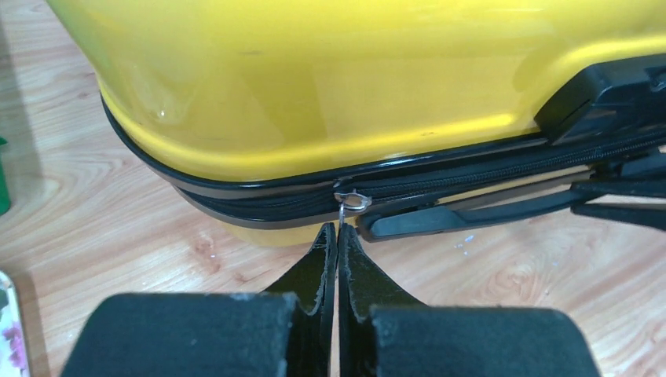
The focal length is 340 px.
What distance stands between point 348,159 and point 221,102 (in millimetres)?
47

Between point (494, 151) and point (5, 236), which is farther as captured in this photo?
point (5, 236)

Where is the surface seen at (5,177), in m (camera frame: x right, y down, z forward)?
(-0.243, -0.010, 0.245)

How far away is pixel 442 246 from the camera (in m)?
0.278

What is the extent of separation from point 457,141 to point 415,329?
105mm

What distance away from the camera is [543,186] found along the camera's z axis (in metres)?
0.176

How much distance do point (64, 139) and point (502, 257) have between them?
364mm

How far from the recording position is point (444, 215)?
0.539 ft

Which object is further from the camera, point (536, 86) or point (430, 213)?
point (430, 213)

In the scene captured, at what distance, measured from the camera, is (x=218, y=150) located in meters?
0.095

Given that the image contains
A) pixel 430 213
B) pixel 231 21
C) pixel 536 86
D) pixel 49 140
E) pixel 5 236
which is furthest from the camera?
pixel 49 140

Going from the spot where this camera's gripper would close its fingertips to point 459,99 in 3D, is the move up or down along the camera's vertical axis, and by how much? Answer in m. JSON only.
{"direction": "up", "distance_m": 0.047}

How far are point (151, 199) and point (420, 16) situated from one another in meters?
0.242

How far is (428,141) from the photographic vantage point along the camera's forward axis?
0.121m

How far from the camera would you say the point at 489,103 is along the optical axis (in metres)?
0.113

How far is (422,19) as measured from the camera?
3.27 inches

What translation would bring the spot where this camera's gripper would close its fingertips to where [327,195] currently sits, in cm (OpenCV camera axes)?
(-0.3, -1.6, -2.7)

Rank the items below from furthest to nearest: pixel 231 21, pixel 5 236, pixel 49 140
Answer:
pixel 49 140, pixel 5 236, pixel 231 21

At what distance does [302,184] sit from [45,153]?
10.11 inches

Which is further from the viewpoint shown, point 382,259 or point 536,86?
point 382,259

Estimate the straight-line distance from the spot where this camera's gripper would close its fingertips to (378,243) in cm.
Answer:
12.8

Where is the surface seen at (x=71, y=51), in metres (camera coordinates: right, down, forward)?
(-0.232, -0.122, 0.291)

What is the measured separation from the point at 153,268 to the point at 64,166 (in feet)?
0.351

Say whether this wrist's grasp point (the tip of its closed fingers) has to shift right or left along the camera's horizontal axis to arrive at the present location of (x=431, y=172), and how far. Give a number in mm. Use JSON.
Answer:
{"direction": "right", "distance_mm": 37}

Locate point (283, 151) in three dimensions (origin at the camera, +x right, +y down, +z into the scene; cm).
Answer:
(-1.7, -1.2, 10.3)

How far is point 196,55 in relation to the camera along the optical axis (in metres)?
0.069

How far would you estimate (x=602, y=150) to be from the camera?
0.150m
